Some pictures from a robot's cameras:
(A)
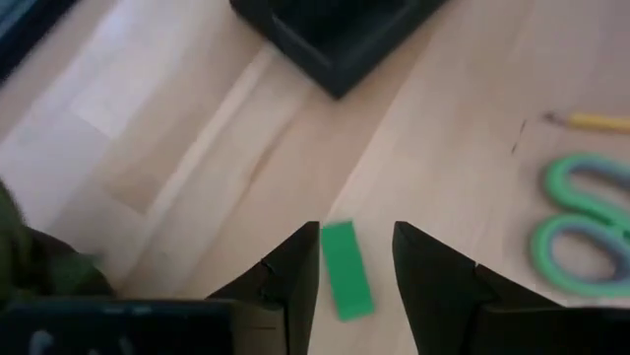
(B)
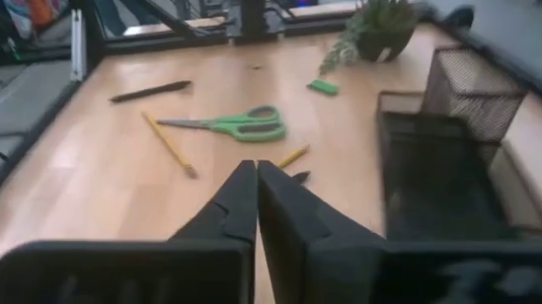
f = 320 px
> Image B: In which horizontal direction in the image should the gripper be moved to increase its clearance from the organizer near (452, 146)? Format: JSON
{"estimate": "left"}
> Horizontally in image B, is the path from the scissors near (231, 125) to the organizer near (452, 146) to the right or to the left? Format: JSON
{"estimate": "right"}
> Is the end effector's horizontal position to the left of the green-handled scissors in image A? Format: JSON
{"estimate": true}
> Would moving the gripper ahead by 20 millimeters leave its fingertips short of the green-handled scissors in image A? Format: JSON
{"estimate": true}
